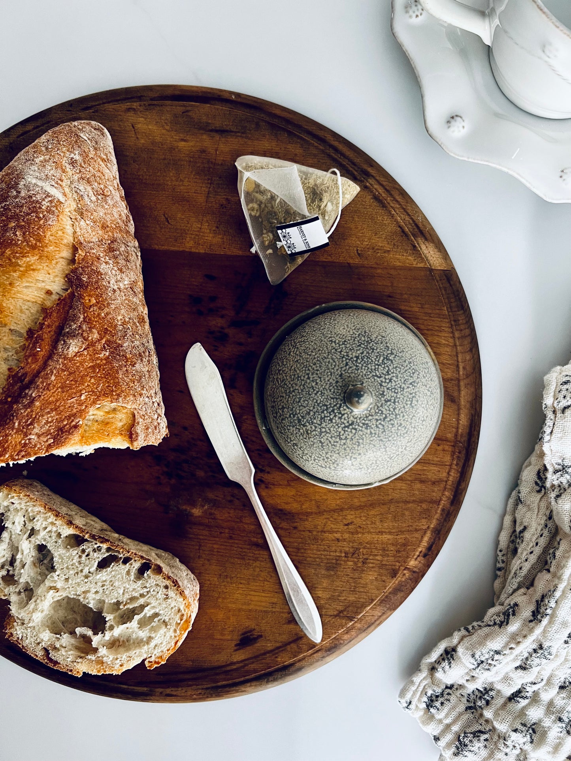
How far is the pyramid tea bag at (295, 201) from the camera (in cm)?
45.4
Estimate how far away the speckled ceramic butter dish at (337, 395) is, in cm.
40.7
